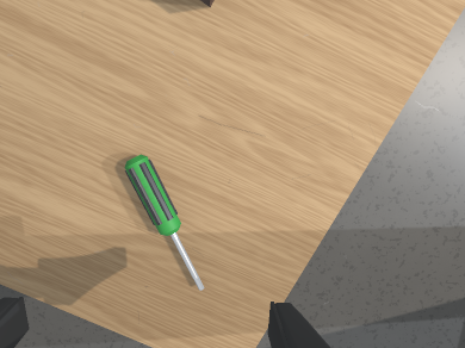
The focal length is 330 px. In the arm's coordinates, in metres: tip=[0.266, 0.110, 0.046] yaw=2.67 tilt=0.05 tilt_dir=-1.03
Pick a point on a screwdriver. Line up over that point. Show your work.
Screwdriver: at (157, 204)
Going straight down, the gripper lands at: (182, 219)
Error right in the picture: about -0.014 m
Error up in the picture: about 0.015 m
Picture right, in the arm's axes = (cos(yaw), sin(yaw)) = (cos(2.67), sin(2.67)) = (-0.891, 0.454)
Picture up, in the arm's axes = (-sin(yaw), cos(yaw)) = (-0.454, -0.891)
Move = error right * picture right + error up * picture up = -0.014 * (-0.891, 0.454) + 0.015 * (-0.454, -0.891) = (0.006, -0.020) m
Target = tip + move = (0.266, 0.110) + (0.006, -0.020) = (0.272, 0.090) m
Distance to move = sqrt(0.006^2 + (-0.020)^2) = 0.021 m
Lined up before the move (within 0.02 m)? 0.021 >= 0.02, so no
